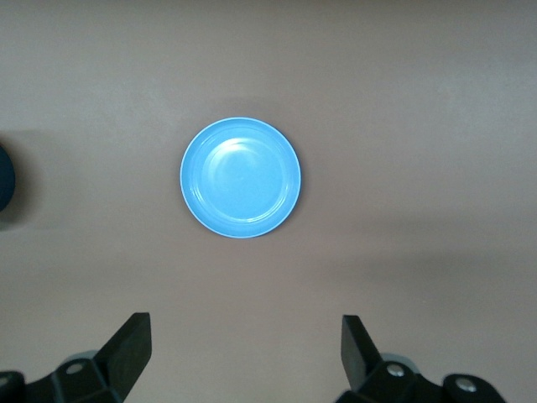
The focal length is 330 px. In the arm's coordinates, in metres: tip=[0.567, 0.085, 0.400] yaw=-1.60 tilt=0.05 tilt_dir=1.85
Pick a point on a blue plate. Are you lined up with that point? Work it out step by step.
Blue plate: pixel (240, 178)
Spot straight below the gripper: (273, 207)
Gap right in the image: about -0.054 m
Gap up in the image: about 0.049 m
Image right, in the arm's axes = (cos(yaw), sin(yaw)) = (cos(-1.60), sin(-1.60)) = (-0.029, -1.000)
Image up, in the arm's axes = (-sin(yaw), cos(yaw)) = (1.000, -0.029)
Move = gap right * image right + gap up * image up = -0.054 * (-0.029, -1.000) + 0.049 * (1.000, -0.029) = (0.051, 0.053) m
Goal = tip + move = (0.567, 0.085) + (0.051, 0.053) = (0.618, 0.138) m
Length of the move = sqrt(0.051^2 + 0.053^2) = 0.074 m
Lined up (within 0.02 m)? 0.074 >= 0.02, so no
